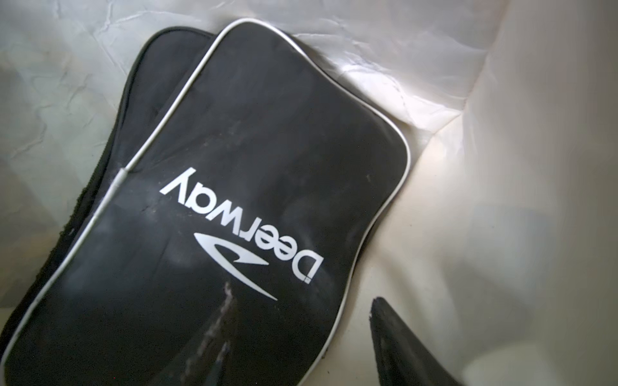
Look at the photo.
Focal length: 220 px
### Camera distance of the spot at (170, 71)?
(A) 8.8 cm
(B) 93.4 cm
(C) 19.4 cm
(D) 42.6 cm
C

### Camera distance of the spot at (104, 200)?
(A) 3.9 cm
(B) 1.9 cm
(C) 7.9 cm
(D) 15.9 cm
D

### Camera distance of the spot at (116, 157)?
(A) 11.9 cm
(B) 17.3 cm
B

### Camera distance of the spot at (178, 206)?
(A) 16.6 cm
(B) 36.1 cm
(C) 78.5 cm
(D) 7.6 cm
A

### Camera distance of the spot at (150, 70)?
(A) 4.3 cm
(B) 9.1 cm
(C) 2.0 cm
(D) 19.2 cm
D

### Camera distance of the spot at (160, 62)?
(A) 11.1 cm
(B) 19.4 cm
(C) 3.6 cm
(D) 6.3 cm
B

